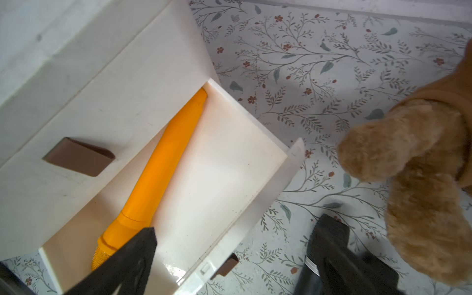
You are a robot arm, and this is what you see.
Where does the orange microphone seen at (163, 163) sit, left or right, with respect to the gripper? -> Left.
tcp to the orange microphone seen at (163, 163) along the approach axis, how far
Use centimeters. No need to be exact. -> 11 cm.
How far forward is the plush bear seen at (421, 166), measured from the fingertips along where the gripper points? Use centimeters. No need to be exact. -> 11 cm.
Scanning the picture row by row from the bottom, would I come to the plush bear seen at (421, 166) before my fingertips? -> No.
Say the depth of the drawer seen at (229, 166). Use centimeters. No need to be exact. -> 22 cm.
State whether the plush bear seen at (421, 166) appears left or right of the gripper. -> Right.
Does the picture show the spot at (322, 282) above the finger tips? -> No.
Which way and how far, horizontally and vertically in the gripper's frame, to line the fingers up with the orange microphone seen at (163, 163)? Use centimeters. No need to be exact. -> Left: 9 cm and down: 2 cm.
